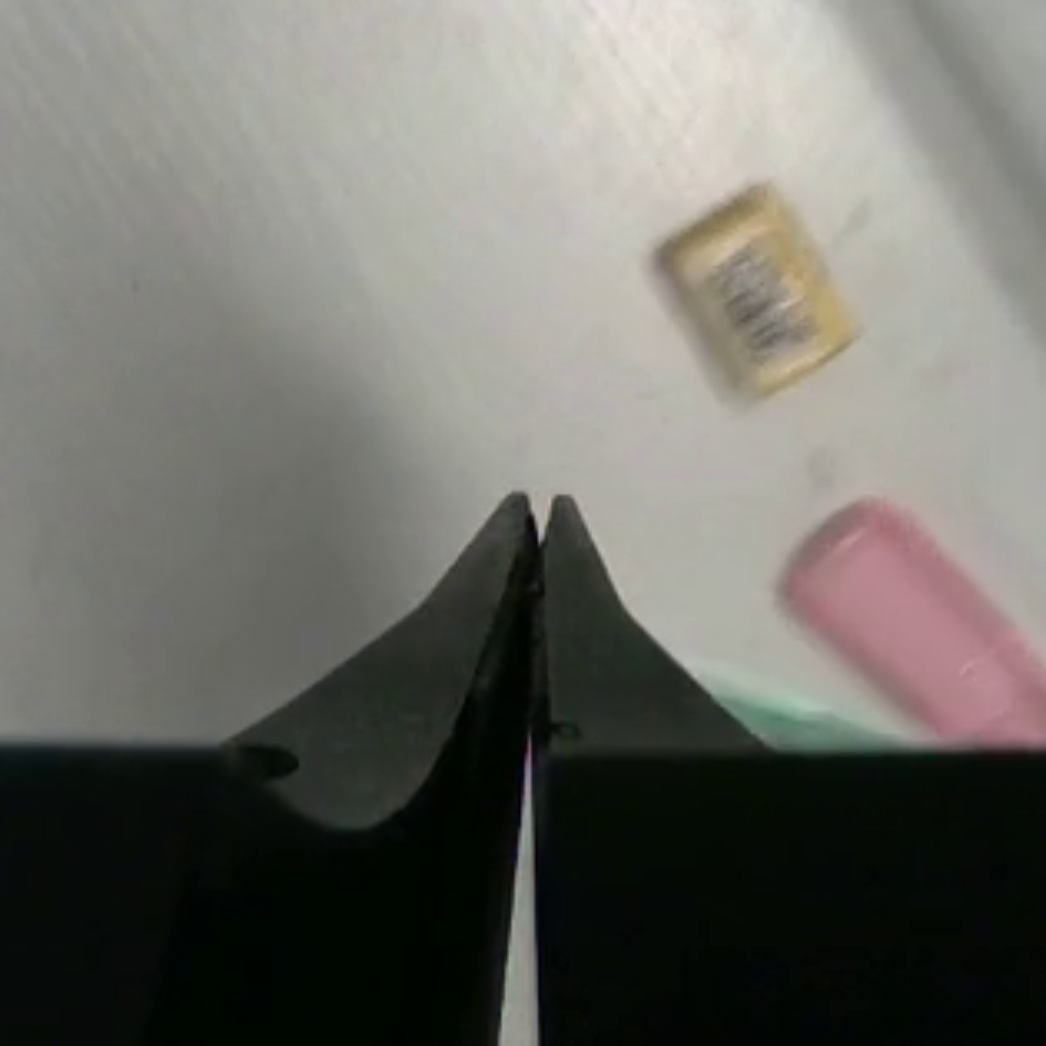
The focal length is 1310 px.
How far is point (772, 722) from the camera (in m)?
0.26
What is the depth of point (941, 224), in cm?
24.7
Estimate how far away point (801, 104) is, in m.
0.24
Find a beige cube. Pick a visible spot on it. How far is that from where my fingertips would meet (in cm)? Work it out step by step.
Where the fingertips would meet: pixel (536, 526), depth ≈ 14.9 cm
Beige cube: pixel (755, 293), depth ≈ 23.3 cm
Ahead = object depth - fingertip depth = 23.3 - 14.9 = 8.4 cm
Right of the fingertips ≈ 3.6 cm
Down from the fingertips ≈ -3.2 cm
Distance = √(ahead² + right² + down²) = √(8.4² + 3.6² + (-3.2)²) = 9.7 cm
